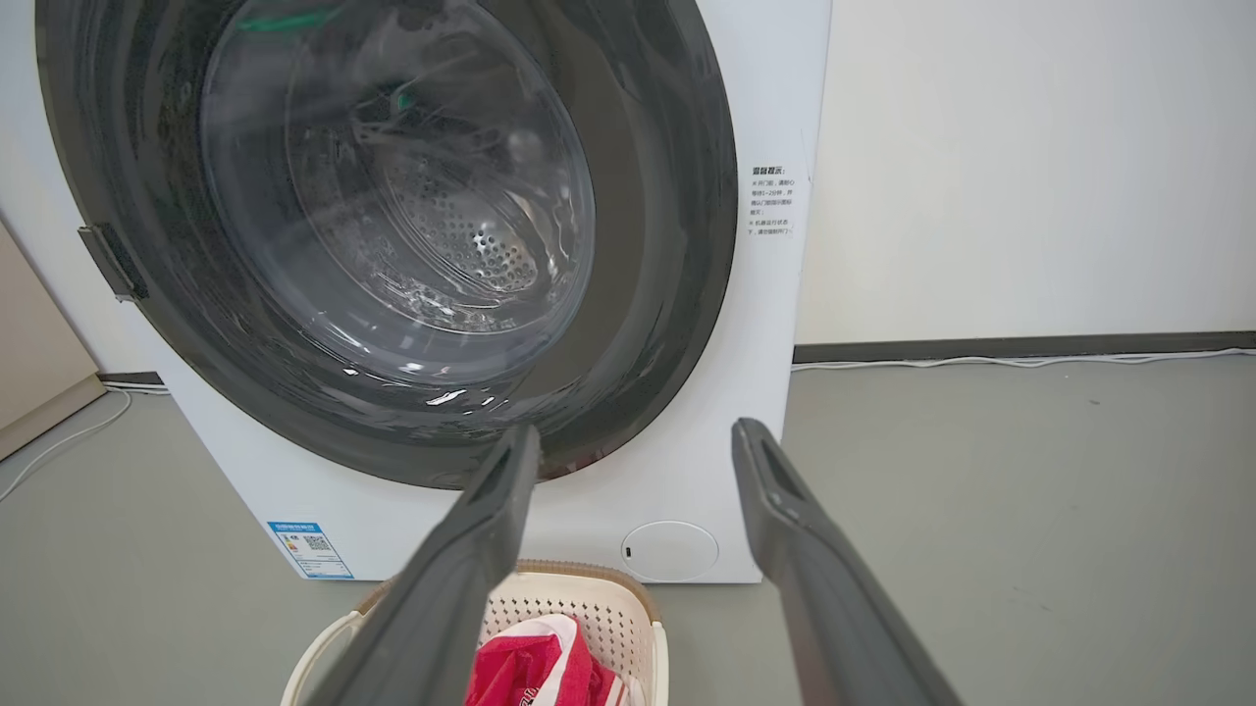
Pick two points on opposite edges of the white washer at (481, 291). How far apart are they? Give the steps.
True size ~ 57.0 cm
Endpoints: (115, 291), (797, 291)
Size in the image = 797 - 115 = 682 px
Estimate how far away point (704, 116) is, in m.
0.282
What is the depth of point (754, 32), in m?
0.289
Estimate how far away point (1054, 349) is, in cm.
90.9
